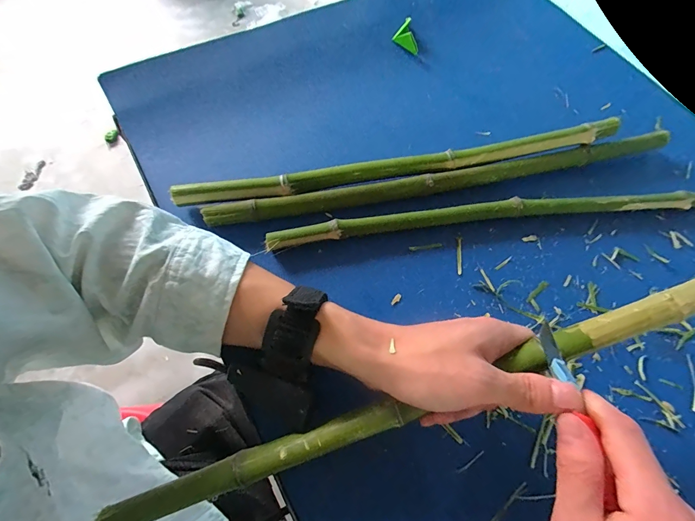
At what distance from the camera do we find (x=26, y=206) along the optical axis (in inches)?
8.31

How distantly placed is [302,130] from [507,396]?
13.23 inches

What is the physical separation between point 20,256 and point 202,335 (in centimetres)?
11.9

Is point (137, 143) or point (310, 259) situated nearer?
point (310, 259)

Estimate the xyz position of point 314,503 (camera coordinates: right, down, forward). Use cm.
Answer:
(-2.6, 19.2, 26.5)

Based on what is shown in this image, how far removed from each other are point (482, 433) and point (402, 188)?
0.235 metres

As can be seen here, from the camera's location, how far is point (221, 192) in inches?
12.96

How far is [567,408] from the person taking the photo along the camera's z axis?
8.08 inches

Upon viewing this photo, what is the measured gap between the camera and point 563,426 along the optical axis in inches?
8.02

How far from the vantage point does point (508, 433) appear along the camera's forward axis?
275mm

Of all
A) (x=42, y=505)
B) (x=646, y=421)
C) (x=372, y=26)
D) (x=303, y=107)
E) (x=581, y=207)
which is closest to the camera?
(x=42, y=505)

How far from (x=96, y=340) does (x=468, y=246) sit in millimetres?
331

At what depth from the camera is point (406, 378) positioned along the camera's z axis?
0.706 feet

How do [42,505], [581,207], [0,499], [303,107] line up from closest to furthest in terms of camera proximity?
[0,499]
[42,505]
[581,207]
[303,107]

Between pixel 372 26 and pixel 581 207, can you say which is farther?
pixel 372 26

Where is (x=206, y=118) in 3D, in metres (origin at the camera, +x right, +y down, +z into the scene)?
(-0.167, -0.168, 0.395)

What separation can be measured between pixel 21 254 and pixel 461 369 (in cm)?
28.2

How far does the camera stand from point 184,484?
0.805 feet

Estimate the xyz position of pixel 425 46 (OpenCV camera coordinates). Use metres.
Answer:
(0.105, -0.285, 0.448)

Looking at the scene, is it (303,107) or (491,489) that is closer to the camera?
(491,489)

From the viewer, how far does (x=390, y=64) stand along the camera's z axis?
1.449ft

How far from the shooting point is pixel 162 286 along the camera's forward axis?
9.16 inches

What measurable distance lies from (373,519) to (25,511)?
0.760ft
